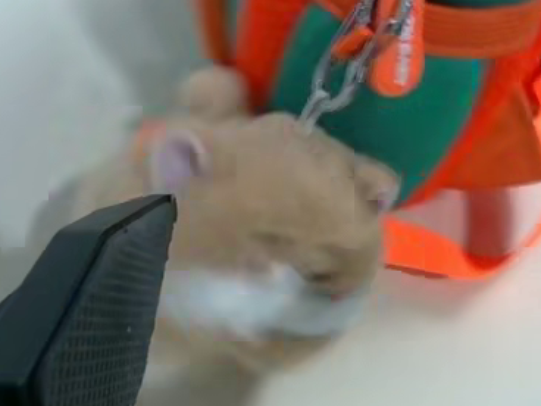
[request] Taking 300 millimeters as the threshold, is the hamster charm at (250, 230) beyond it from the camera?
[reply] no
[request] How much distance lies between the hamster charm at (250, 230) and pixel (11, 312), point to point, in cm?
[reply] About 6.8 centimeters.
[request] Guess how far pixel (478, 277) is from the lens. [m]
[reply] Roughly 0.208 meters from the viewpoint.
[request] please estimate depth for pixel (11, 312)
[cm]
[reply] I'd estimate 6.9 centimeters.
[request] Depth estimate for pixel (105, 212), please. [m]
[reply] Its depth is about 0.092 meters.
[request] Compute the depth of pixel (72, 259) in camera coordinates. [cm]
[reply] Close to 7.6 centimeters.
